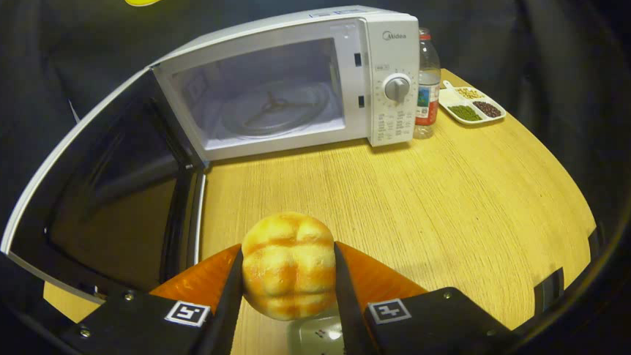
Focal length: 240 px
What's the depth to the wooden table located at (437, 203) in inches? 12.6 inches
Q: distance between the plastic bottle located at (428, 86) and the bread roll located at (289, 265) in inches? 14.7 inches
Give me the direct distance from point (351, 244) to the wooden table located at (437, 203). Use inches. 5.7 inches
